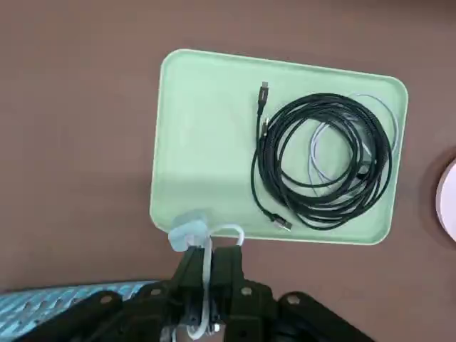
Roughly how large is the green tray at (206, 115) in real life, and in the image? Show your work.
True size ≈ 37.9 cm
Edge pixels: (155, 138), (399, 159)
Apparent size = sqrt((399 - 155)^2 + (159 - 138)^2) = 245 px
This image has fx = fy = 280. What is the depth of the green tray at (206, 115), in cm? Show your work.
Depth = focal length * true size / apparent size = 280 * 37.9 / 245 = 43.3 cm
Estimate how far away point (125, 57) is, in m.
0.39
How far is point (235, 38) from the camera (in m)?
0.40
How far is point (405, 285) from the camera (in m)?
0.46
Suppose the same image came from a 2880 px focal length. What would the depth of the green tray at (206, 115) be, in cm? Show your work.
Depth = focal length * true size / apparent size = 2880 * 37.9 / 245 = 445.5 cm
